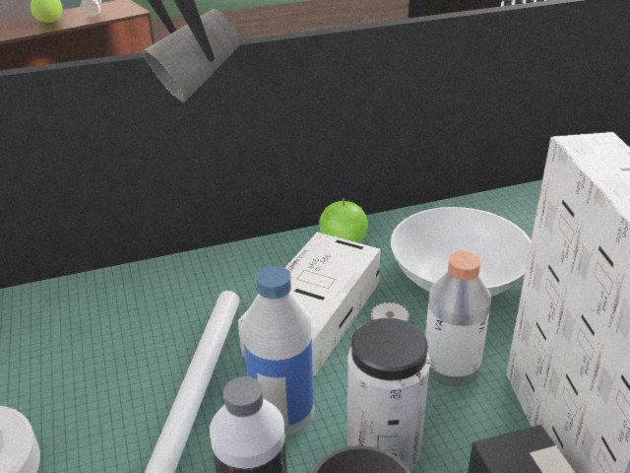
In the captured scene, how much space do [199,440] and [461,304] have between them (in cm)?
28.3

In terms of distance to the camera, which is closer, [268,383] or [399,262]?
[268,383]

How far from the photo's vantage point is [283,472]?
57.9 centimetres

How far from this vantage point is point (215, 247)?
93.6 centimetres

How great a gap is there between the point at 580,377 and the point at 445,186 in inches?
25.00

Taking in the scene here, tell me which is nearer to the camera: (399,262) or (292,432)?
(292,432)

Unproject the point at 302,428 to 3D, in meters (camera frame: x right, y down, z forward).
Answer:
(-0.012, 0.186, 0.677)

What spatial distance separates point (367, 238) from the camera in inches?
37.23

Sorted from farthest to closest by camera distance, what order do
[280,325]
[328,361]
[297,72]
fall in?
1. [297,72]
2. [328,361]
3. [280,325]

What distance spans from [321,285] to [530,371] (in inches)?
9.46

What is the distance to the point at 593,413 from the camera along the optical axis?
545 millimetres

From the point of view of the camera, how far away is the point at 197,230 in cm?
105.6

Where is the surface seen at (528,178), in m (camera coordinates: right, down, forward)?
(0.372, -0.100, 1.215)

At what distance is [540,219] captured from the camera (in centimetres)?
61.2

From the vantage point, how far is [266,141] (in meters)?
1.012

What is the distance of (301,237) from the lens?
95.1cm

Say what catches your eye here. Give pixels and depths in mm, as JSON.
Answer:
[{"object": "bottle", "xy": [281, 348], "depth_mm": 608}]

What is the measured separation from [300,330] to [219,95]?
0.451 m
